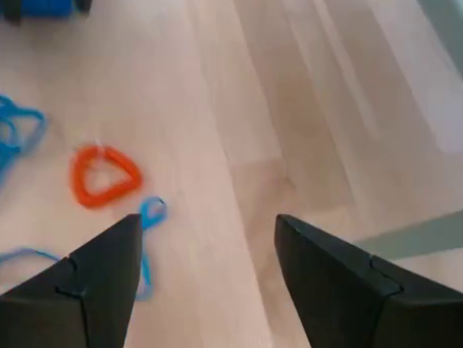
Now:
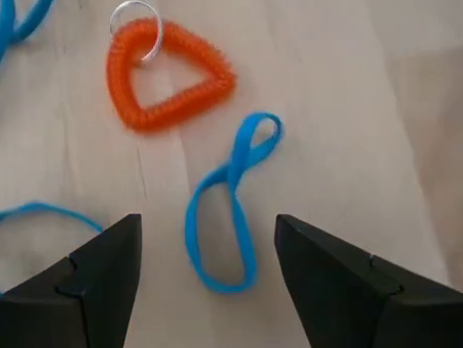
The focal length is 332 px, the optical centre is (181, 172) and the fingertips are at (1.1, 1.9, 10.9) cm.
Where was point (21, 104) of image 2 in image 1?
[19, 191]
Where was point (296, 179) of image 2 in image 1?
[174, 236]
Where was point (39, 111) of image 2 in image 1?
[29, 195]
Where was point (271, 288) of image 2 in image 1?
[162, 300]
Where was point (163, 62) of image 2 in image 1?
[103, 167]
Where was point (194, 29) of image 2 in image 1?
[121, 150]
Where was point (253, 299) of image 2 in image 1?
[152, 307]
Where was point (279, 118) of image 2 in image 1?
[164, 201]
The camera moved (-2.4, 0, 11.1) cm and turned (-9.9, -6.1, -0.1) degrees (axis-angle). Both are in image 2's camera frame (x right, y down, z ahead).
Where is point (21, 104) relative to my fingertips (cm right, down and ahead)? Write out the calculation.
Match in image 1: (19, 191)
Lens distortion: small
With the camera's turn undone = (19, 191) rotated by (9.9, 6.1, 0.1) degrees = (60, 134)
Parallax in x = 60 − 21 = 39 px
Pixels from centre = 60 − 181 = -121 px
Depth = (focal length × move right − pixels from centre × move ahead) / parallax = (332 × (-2.4) − (-121) × 11.1) / 39 = (-796.8 − (-1343.1)) / 39 = 546.3 / 39 = 14.0 cm
Right of the camera = (x − centre x) × depth / focal length = (21 − 181) × 14.0 / 332 = -6.7 cm
Down from the camera = (y − centre y) × depth / focal length = (104 − 172) × 14.0 / 332 = -2.9 cm
Offset = (right, down, depth) − fingertips = (-6.7, -2.9, 14.0) − (1.1, 1.9, 10.9) = (-7.8, -4.8, 3.1) cm
Between the fingers? no
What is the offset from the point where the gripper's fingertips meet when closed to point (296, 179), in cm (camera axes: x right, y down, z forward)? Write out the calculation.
Match in image 1: (174, 236)
Lens distortion: small
With the camera's turn undone = (174, 236) rotated by (9.9, 6.1, 0.1) degrees = (209, 178)
Parallax in x = 209 − 296 = -87 px
Pixels from centre = 209 − 181 = 28 px
Depth = (focal length × move right − pixels from centre × move ahead) / parallax = (332 × (-2.4) − 28 × 11.1) / (-87) = (-796.8 − 310.8) / (-87) = -1107.6 / (-87) = 12.7 cm
Right of the camera = (x − centre x) × depth / focal length = (296 − 181) × 12.7 / 332 = 4.4 cm
Down from the camera = (y − centre y) × depth / focal length = (179 − 172) × 12.7 / 332 = 0.3 cm
Offset = (right, down, depth) − fingertips = (4.4, 0.3, 12.7) − (1.1, 1.9, 10.9) = (3.3, -1.6, 1.8) cm
Between the fingers? no
